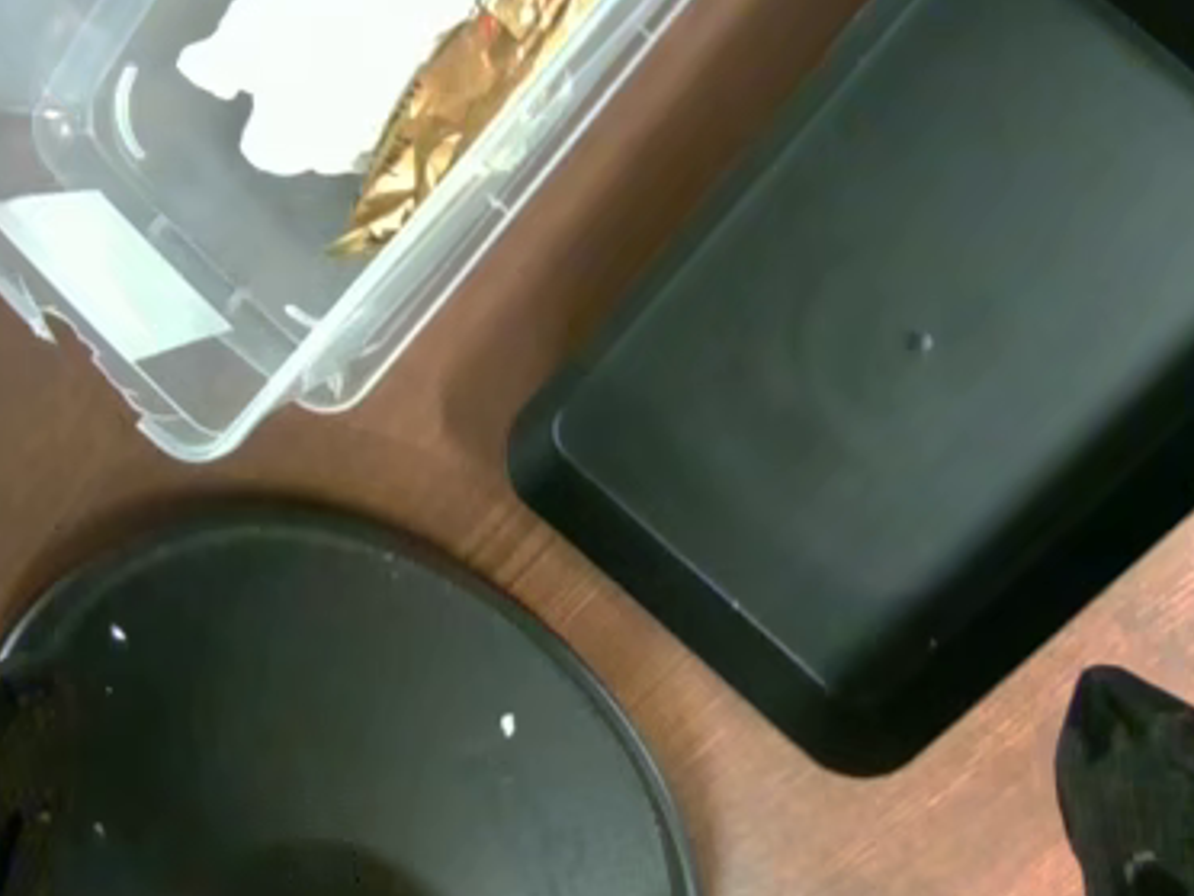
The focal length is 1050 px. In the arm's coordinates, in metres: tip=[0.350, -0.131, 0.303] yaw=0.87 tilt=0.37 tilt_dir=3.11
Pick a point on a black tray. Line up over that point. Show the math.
Black tray: pixel (1064, 239)
Where the gripper would land: (758, 317)
Error right in the image ≈ 0.105 m
Error up in the image ≈ 0.031 m
Image right, in the arm's axes = (cos(yaw), sin(yaw)) = (cos(0.87), sin(0.87)) = (0.645, 0.764)
Image up, in the arm's axes = (-sin(yaw), cos(yaw)) = (-0.764, 0.645)
Move = error right × image right + error up × image up = 0.105 × (0.645, 0.764) + 0.031 × (-0.764, 0.645) = (0.044, 0.100) m
New position = tip + move = (0.350, -0.131) + (0.044, 0.100) = (0.394, -0.031) m
Length of the move = √(0.044² + 0.100²) = 0.109 m
Lined up to begin with (within 0.02 m)? 0.109 ≥ 0.02, so no
